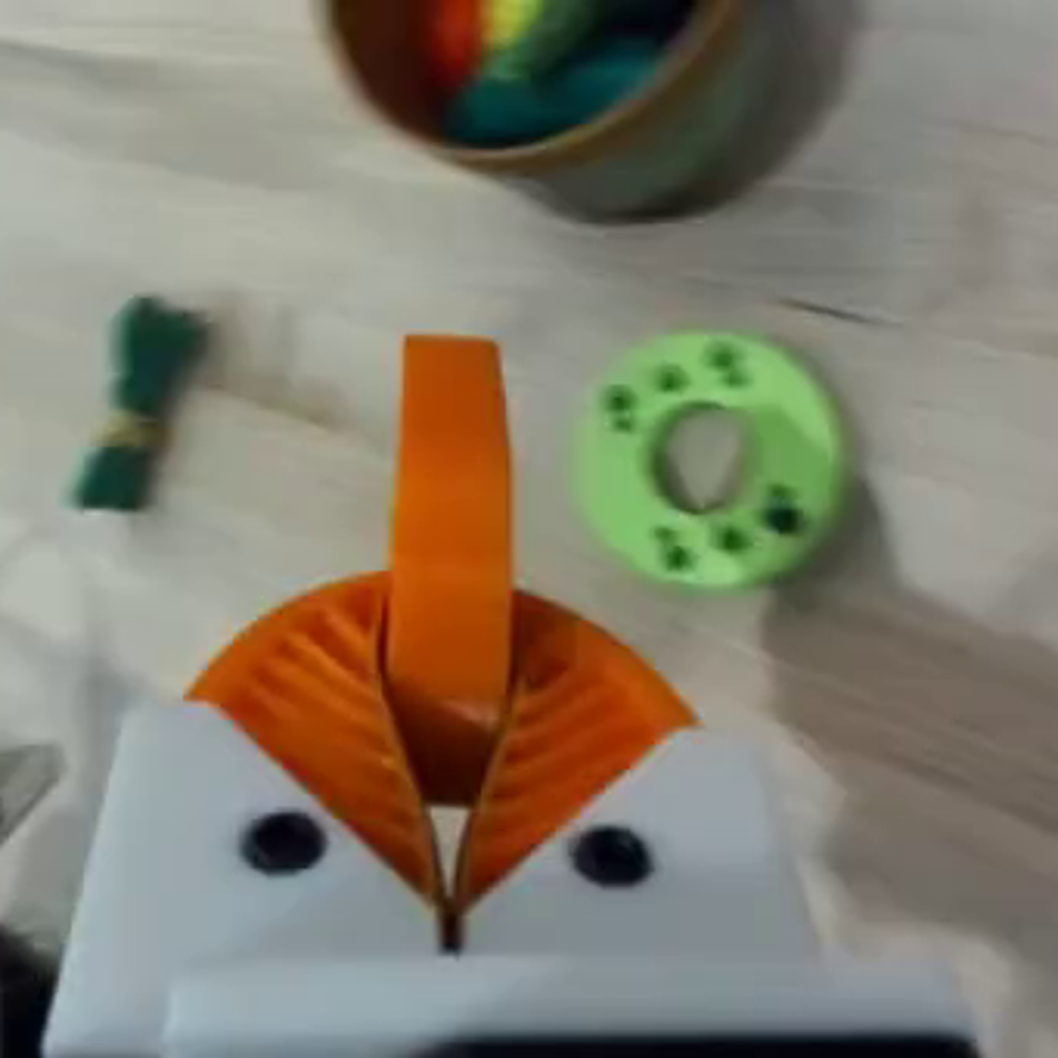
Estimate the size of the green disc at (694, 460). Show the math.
True span ~ 8.7 cm
Endpoints: (578, 460), (845, 460)
Apparent span = 845 - 578 = 267 px
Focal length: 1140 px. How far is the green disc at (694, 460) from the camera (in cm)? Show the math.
Distance = focal length * true span / apparent span = 1140 * 8.7 / 267 = 37.1 cm
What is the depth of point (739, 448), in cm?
38.7
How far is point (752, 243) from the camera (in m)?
0.391
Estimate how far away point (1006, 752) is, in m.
0.347
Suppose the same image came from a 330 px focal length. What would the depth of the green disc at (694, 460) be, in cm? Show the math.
Distance = focal length * true span / apparent span = 330 * 8.7 / 267 = 10.8 cm
